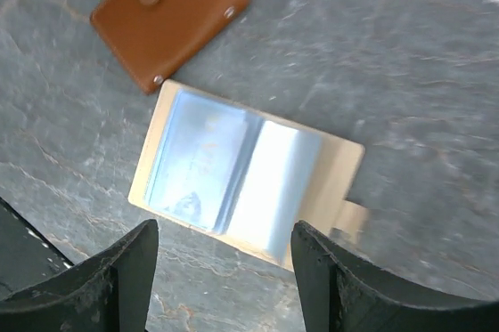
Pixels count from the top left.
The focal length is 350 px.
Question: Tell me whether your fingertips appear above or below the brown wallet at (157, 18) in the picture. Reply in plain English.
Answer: The fingertips appear below the brown wallet at (157, 18) in the picture.

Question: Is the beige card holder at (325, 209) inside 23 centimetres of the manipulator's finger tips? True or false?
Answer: True

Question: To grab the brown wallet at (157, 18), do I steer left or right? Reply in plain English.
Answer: Horizontally, the brown wallet at (157, 18) is offset from the gripper to the left.

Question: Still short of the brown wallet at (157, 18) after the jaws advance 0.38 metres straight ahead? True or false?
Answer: False

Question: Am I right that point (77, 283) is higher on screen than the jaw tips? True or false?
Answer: False.

